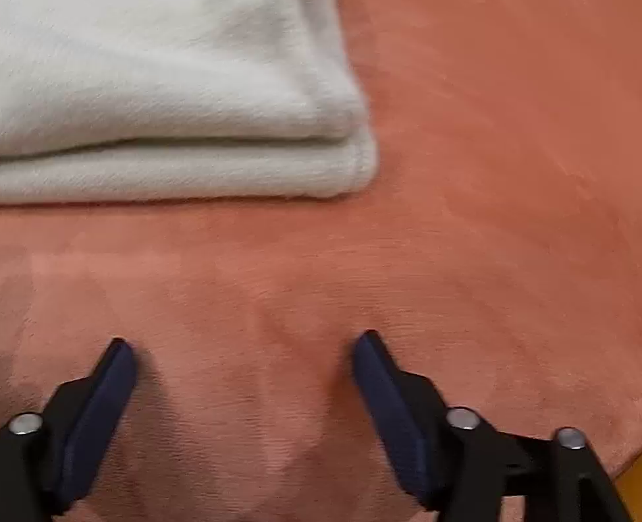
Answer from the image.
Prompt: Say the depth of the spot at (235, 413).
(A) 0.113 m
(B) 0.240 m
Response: A

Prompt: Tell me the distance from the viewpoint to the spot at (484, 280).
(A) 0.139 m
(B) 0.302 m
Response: A

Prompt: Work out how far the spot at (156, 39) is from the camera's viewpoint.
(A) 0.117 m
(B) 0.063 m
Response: A

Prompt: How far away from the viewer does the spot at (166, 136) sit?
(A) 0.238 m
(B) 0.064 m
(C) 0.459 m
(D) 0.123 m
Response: D

